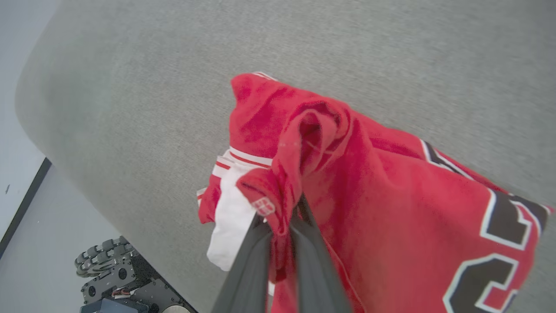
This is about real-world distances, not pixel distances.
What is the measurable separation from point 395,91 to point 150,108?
0.255 m

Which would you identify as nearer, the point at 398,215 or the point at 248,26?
the point at 398,215

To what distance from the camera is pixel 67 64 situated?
0.313 m

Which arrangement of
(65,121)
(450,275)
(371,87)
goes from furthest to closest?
(65,121) > (371,87) > (450,275)

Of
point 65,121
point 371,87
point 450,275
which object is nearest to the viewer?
point 450,275

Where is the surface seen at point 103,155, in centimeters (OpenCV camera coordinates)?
(-22.5, 0.0, 27.0)

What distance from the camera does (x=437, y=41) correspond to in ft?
0.587

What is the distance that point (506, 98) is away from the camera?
0.160 metres

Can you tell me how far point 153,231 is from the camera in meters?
0.237

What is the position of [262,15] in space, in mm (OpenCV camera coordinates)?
(-16, -147, 224)

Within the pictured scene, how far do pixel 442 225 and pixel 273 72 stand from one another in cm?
18.3

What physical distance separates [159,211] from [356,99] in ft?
0.760

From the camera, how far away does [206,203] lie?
18.6cm

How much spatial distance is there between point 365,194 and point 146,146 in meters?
0.234

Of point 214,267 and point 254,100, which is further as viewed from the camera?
point 214,267

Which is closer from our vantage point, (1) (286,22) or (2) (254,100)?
(2) (254,100)

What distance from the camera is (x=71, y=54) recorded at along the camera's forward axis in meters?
0.315

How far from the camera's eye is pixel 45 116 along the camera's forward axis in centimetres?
31.9

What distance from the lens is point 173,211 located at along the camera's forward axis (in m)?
0.227

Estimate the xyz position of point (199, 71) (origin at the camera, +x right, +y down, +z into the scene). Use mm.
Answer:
(-85, -90, 231)

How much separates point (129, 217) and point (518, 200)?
36.2 centimetres

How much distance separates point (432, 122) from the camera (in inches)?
6.63

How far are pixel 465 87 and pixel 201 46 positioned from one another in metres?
0.254
